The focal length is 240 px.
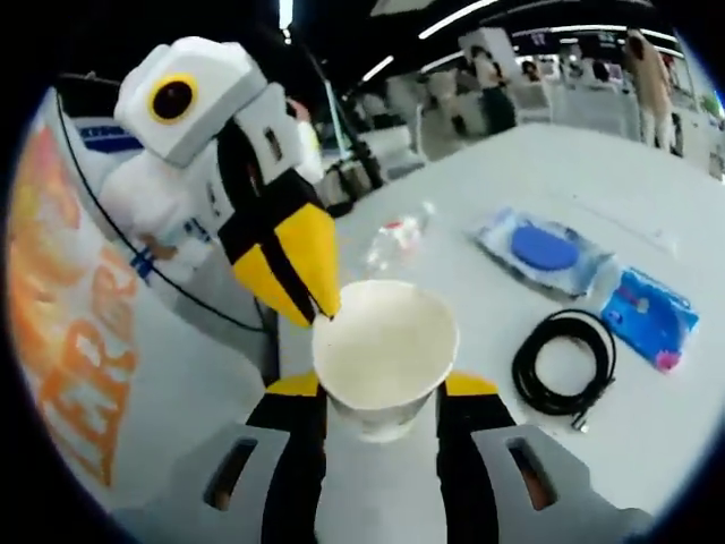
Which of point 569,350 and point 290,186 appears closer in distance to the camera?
point 290,186

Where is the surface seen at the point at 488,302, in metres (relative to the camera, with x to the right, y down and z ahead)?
(0.136, 0.044, 0.264)

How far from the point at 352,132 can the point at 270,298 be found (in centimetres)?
80.7

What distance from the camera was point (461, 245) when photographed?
14.42 inches

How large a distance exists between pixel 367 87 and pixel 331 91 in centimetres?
434.7

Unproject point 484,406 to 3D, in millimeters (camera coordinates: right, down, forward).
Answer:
(39, 51, 69)

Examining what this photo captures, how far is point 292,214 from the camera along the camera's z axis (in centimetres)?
9.4

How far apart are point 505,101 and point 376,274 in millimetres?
3427

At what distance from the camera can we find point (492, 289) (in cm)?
27.6

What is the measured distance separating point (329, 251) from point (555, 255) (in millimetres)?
295

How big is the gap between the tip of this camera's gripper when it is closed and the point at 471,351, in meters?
0.138

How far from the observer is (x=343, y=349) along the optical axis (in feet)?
0.299

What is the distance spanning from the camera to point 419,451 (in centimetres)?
16.6

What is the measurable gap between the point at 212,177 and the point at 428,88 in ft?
16.380

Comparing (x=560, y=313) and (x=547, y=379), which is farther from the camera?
(x=560, y=313)

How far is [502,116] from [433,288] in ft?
11.439

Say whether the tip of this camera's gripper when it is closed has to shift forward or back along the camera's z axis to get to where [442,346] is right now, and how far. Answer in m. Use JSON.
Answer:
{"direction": "back", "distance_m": 0.040}

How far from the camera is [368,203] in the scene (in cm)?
67.7

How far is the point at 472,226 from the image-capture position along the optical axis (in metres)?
0.391

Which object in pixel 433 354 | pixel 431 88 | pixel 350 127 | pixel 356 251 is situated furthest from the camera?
pixel 431 88

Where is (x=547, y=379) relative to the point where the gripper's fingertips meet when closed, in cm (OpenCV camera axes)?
(14.8, 5.1, 3.5)

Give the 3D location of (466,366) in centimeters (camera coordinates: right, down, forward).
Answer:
(9.2, 10.3, 21.7)

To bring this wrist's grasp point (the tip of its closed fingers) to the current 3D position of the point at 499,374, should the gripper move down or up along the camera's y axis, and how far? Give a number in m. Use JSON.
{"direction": "down", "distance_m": 0.051}

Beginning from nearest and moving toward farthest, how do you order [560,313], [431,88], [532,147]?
[560,313], [532,147], [431,88]

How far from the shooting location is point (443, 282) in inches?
12.70

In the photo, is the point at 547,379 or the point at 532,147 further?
the point at 532,147

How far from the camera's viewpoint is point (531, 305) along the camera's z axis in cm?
23.2
